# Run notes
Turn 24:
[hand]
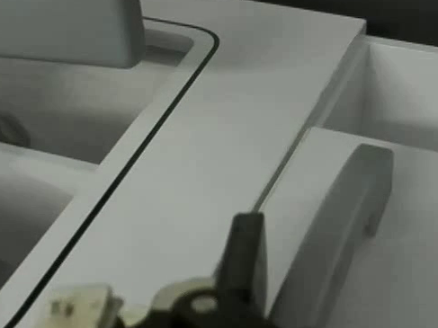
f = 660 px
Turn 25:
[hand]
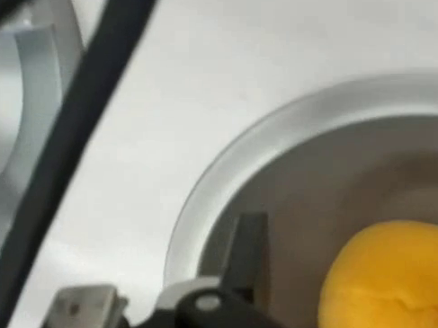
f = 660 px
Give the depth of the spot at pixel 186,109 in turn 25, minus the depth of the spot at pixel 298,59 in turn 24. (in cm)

-11.2 cm

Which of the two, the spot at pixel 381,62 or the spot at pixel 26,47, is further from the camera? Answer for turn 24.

the spot at pixel 381,62

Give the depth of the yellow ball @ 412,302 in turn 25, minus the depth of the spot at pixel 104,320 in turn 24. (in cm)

7.2 cm

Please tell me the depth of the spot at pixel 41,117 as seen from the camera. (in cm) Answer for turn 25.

20.5 cm

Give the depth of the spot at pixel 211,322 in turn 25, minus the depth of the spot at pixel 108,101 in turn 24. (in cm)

-24.7 cm

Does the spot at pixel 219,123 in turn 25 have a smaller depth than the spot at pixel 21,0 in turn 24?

yes

